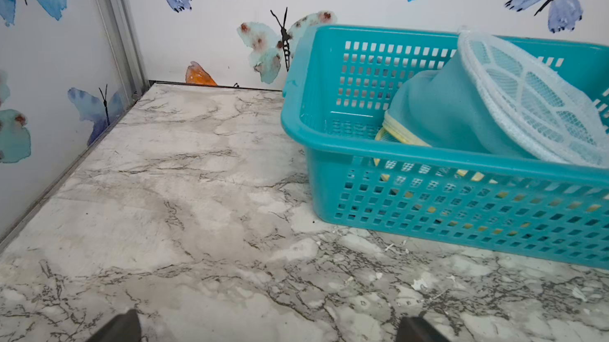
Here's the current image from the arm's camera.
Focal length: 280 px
The rigid teal plastic basket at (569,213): still ahead of the fingertips after they advance 20 centimeters in the direction they face?
A. No B. Yes
A. No
teleop check: sideways distance from claw to the rigid teal plastic basket?
A. 19.4 centimeters left B. 19.4 centimeters right
B. 19.4 centimeters right
